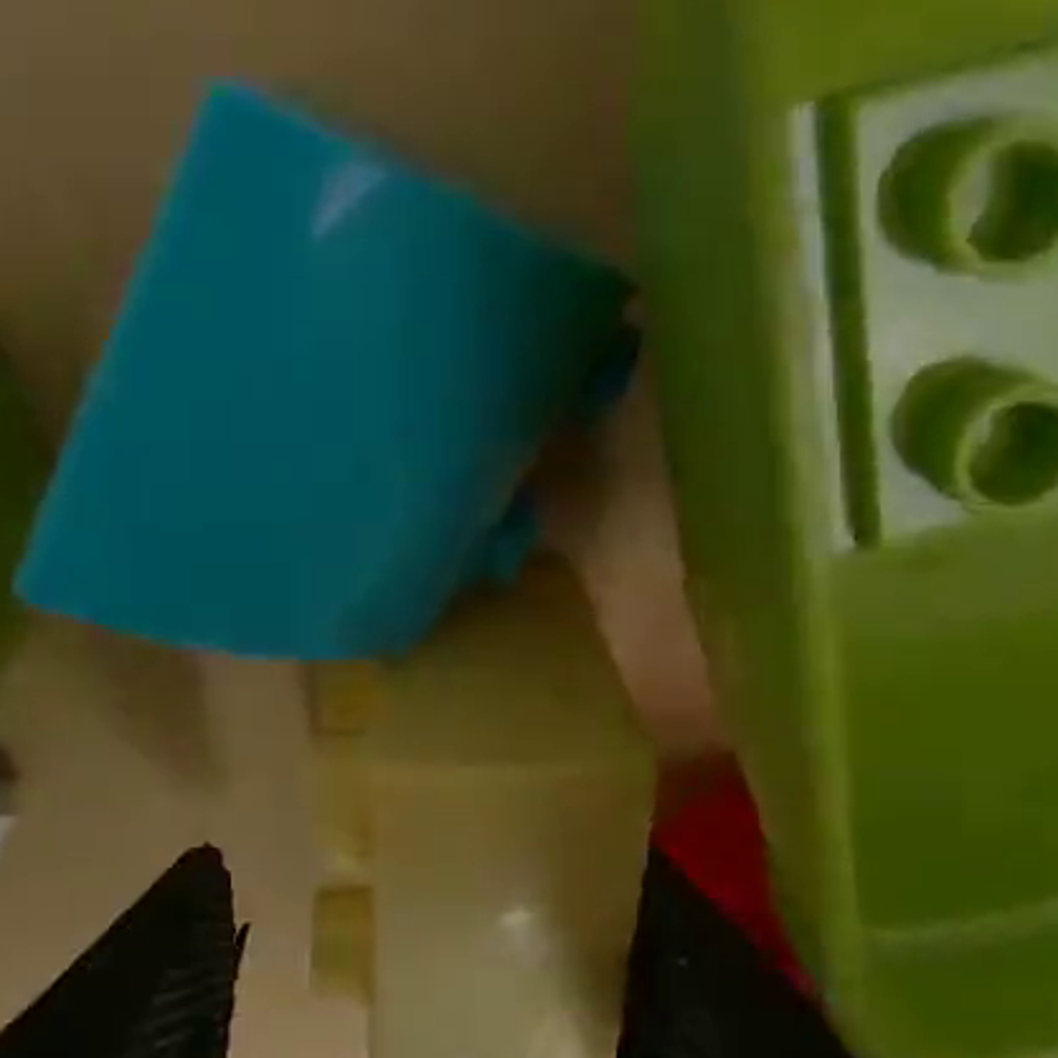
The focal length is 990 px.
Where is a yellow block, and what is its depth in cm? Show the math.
Position in the image: (508, 853)
Endpoints: (335, 850), (644, 841)
Span in the image = sqrt((644 - 335)^2 + (850 - 841)^2) = 309 px
Physical span: about 2.2 cm
Depth = focal length * physical span / span in the image = 990 * 2.2 / 309 = 7.0 cm
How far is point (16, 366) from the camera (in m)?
0.09
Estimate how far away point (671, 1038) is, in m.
0.07
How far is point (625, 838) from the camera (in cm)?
7.1
